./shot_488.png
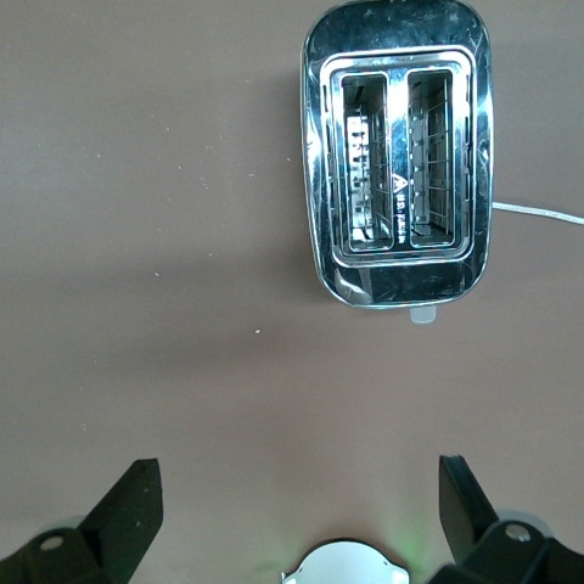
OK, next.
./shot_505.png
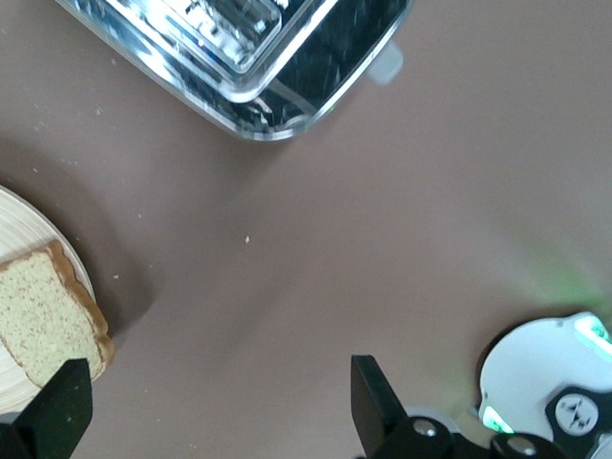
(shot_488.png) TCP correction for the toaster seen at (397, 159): right 6.6 cm / up 14.2 cm
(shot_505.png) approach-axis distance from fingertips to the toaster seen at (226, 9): 16.2 cm
